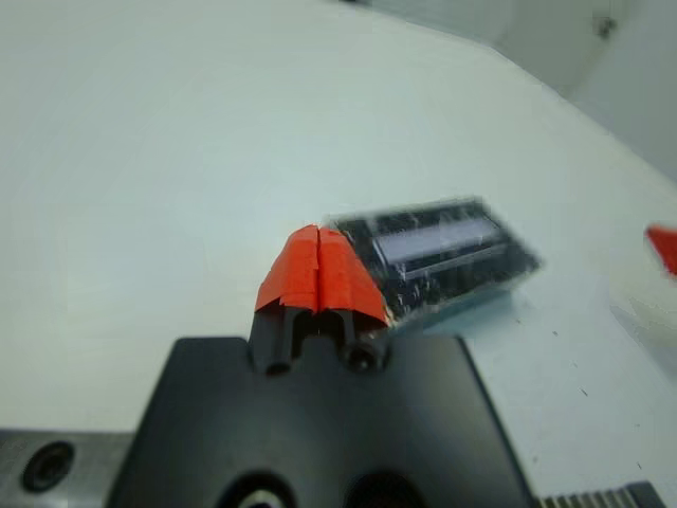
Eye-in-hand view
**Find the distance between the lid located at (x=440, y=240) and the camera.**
16.6 centimetres.

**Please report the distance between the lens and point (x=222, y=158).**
18.9 centimetres.

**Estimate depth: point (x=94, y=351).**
10.5 centimetres.

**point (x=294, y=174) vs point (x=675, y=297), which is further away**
Point (x=675, y=297).

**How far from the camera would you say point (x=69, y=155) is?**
15.5 centimetres.

